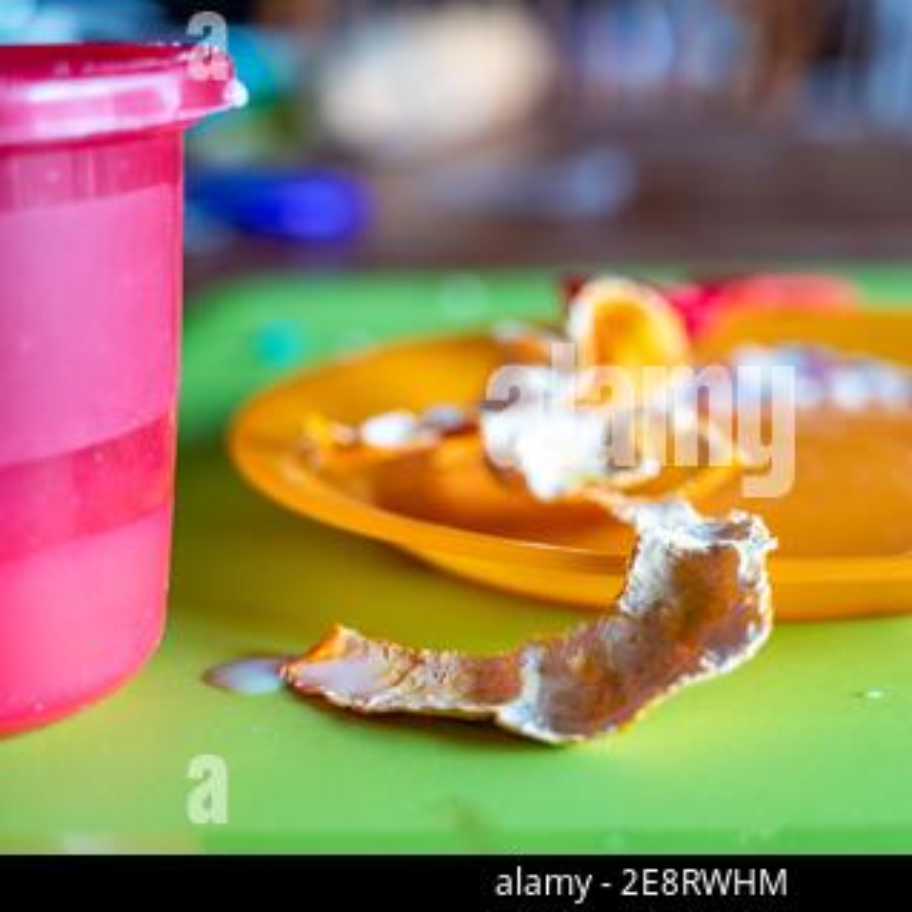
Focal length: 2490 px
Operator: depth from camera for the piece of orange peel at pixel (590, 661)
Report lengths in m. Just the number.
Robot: 0.392
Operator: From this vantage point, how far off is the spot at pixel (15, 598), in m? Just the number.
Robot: 0.372
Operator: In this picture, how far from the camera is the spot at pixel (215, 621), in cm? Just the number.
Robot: 42.4
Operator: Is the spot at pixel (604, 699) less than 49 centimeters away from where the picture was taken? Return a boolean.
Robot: true
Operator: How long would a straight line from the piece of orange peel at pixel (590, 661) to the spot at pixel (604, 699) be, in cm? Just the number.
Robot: 0.7
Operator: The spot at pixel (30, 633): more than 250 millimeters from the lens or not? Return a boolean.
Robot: true
